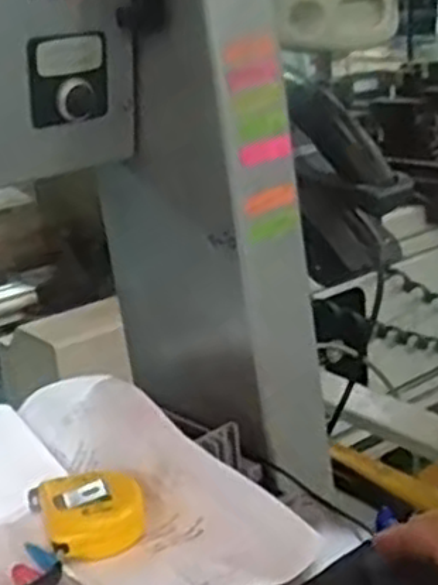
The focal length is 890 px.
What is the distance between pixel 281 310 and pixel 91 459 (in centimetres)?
17.7

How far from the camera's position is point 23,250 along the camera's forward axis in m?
2.503

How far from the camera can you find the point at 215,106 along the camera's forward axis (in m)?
0.590

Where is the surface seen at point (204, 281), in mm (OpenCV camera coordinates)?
(-11, -8, 644)

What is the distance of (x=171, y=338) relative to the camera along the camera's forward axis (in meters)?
0.698

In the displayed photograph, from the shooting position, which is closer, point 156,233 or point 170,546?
point 170,546

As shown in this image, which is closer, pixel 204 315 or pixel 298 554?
pixel 298 554

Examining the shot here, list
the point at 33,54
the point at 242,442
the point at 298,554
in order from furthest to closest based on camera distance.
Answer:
the point at 242,442 → the point at 33,54 → the point at 298,554

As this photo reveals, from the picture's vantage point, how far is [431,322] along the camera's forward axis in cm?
246.9

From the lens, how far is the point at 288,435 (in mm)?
631

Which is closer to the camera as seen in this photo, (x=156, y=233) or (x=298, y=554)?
(x=298, y=554)

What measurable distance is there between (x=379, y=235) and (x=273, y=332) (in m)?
0.131

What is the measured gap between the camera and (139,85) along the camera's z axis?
0.642 meters

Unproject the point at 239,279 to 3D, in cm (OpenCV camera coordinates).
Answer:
(1.4, -0.9, 61.6)

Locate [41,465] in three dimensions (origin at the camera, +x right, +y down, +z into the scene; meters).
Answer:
(-0.136, 0.133, 0.681)

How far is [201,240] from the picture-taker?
0.634 meters

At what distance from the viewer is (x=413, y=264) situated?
2.319 m

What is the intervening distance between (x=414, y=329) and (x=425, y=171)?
462mm

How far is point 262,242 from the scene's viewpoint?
61.1cm

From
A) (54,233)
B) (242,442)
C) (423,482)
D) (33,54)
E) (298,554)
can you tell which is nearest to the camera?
(298,554)

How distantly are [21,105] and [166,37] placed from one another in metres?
0.109

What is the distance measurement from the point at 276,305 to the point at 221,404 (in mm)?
94

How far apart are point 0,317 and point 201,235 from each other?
4.595ft
